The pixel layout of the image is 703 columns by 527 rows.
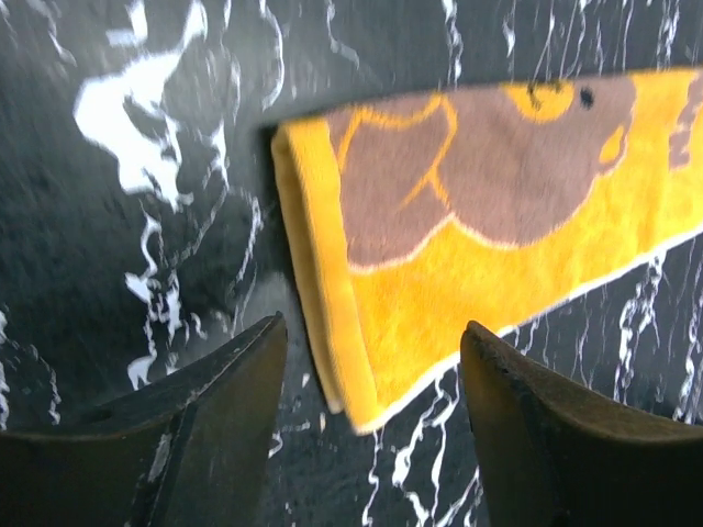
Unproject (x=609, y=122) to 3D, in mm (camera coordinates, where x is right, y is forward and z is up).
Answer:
(137, 243, 75)

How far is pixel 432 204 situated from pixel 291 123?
72 mm

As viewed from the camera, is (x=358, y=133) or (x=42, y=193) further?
(x=358, y=133)

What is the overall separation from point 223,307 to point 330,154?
0.208 ft

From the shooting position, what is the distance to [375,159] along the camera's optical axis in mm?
169

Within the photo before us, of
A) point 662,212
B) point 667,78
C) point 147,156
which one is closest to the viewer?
point 147,156

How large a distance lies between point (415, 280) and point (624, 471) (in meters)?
0.150

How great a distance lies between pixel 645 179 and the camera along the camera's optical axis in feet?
0.945

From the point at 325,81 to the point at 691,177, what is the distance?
301 mm

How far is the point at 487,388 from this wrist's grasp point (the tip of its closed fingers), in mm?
47

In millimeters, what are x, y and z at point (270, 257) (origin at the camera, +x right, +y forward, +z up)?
(-28, 170, 2)

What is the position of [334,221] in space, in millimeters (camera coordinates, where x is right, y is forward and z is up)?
(-5, 162, 14)

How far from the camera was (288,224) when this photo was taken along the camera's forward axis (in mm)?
165

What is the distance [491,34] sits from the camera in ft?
0.662

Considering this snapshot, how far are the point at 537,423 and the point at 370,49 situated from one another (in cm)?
14.3

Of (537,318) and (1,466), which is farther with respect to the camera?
(537,318)

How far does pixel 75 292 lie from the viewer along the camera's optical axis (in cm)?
13.9

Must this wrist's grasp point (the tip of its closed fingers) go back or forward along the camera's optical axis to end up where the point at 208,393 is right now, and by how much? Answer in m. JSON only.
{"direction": "back", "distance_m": 0.060}

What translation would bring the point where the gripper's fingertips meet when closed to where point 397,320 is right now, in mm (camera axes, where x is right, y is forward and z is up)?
(13, 48, -3)

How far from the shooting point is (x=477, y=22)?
195mm

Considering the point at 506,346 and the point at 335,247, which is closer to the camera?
the point at 506,346

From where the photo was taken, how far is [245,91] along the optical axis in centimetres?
15.1

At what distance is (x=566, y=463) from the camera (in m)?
0.064

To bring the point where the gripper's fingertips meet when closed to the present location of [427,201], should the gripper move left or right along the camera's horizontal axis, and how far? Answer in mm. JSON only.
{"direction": "right", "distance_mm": 25}

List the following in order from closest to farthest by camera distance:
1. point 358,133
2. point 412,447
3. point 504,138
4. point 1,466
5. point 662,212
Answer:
point 1,466
point 358,133
point 504,138
point 412,447
point 662,212

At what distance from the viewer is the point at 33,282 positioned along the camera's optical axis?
13.3 centimetres

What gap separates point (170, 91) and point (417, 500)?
22.9 cm
